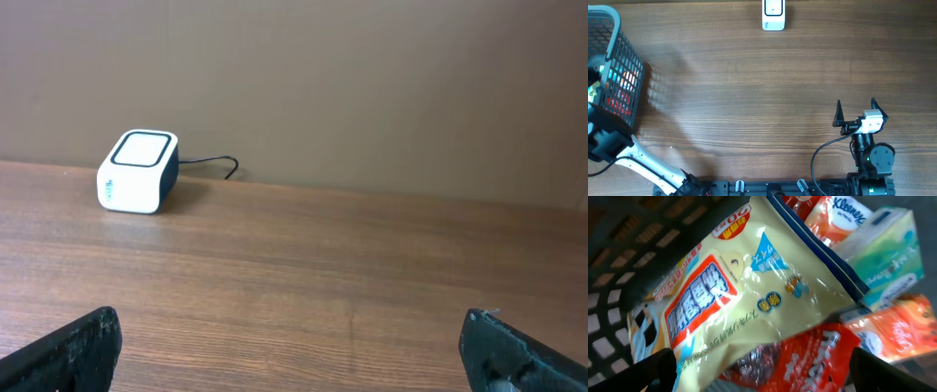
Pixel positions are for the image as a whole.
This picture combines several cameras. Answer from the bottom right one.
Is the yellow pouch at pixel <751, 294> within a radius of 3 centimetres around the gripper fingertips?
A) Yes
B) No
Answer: B
